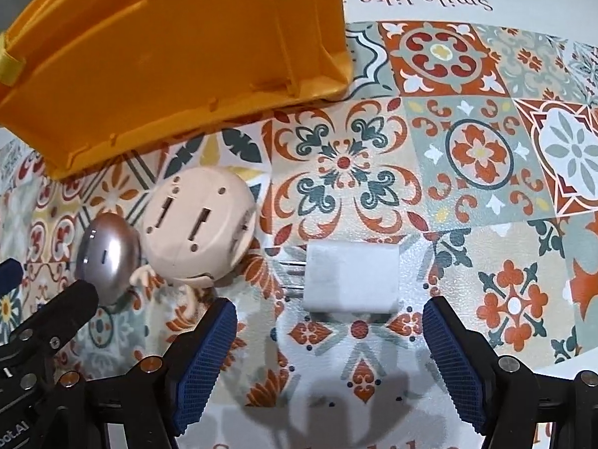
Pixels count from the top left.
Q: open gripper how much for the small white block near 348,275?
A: 1.8 inches
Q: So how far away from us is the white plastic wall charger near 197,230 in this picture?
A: 5.8 inches
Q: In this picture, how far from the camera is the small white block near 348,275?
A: 5.8 inches
